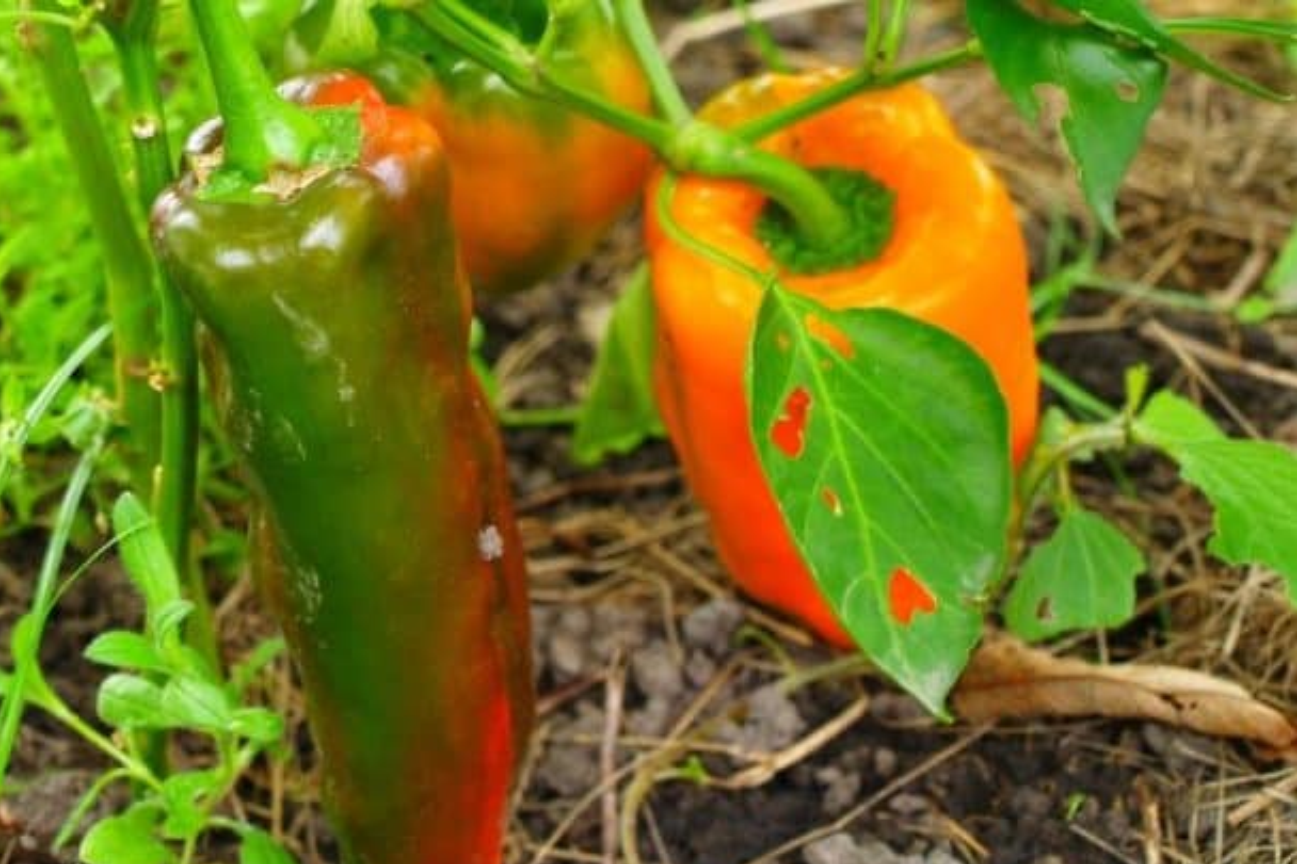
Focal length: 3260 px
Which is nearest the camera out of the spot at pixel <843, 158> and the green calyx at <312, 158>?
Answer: the green calyx at <312, 158>
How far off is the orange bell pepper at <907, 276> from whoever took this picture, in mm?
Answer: 650 mm
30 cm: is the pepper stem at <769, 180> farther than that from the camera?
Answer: yes
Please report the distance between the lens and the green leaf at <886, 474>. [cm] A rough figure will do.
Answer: 60 cm
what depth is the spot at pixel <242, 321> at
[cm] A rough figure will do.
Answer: 57 cm
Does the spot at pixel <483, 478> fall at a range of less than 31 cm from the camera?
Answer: no
